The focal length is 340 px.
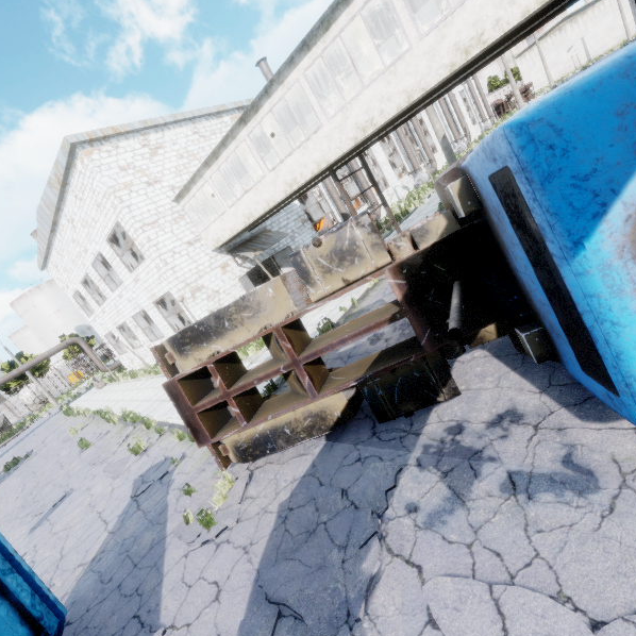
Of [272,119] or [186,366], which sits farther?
[272,119]

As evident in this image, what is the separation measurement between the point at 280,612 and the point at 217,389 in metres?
3.70

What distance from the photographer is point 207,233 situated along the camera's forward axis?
55.2 feet

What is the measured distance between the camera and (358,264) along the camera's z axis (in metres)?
5.12

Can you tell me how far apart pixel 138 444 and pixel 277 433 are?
710 centimetres

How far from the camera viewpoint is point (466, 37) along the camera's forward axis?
24.6 ft

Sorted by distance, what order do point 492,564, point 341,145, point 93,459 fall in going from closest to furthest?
point 492,564
point 341,145
point 93,459

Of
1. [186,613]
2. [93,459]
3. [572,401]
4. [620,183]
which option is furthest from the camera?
[93,459]

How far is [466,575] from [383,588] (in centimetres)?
83

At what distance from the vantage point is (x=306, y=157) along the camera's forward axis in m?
11.4

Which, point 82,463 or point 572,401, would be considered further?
point 82,463

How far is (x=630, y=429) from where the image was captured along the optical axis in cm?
355

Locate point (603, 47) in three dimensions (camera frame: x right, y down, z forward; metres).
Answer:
(48.59, -46.28, 57.96)

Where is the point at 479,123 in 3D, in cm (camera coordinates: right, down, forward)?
(2408, -2923, 5087)

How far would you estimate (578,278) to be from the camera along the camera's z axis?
2699 mm

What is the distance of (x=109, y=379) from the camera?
3109 cm

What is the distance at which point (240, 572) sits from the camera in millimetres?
4593

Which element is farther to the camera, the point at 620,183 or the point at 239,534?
the point at 239,534

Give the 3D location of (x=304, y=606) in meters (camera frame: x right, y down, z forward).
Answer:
(-0.15, 3.02, 3.65)

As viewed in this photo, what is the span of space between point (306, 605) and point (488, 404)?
330 cm

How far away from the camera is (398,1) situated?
7.76 meters

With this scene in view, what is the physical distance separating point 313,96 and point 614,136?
385 inches

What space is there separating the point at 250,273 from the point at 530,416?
83.6ft
